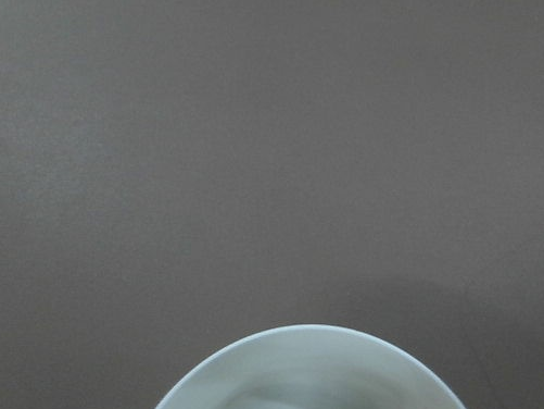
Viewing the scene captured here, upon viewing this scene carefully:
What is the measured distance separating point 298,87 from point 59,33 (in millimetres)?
137

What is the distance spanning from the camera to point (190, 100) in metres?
0.273

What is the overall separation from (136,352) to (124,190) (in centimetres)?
7.8

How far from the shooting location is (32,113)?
26.6cm

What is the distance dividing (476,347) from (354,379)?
0.205ft

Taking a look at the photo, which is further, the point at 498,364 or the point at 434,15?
the point at 434,15

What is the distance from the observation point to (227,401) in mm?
192

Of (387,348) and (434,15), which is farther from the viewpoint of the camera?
(434,15)

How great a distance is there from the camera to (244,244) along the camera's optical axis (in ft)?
0.771

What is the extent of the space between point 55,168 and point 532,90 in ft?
0.853

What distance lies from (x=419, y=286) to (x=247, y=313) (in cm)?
8.0

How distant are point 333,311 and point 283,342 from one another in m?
0.052

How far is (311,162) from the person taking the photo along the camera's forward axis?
0.257 m

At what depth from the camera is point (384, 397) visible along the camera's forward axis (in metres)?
0.189

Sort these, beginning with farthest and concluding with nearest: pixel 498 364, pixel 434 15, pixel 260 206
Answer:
pixel 434 15, pixel 260 206, pixel 498 364

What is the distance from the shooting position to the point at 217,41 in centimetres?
29.3

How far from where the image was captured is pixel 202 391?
17.3cm

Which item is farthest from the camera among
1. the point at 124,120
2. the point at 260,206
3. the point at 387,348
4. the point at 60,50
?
the point at 60,50

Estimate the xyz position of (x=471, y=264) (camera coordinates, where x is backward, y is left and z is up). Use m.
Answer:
(-0.233, -0.094, -0.028)

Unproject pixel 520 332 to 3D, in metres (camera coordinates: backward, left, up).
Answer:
(-0.219, -0.111, -0.057)

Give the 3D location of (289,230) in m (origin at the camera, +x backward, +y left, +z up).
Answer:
(-0.239, -0.008, -0.012)

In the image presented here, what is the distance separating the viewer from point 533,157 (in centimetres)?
26.3

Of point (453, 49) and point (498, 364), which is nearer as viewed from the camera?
point (498, 364)
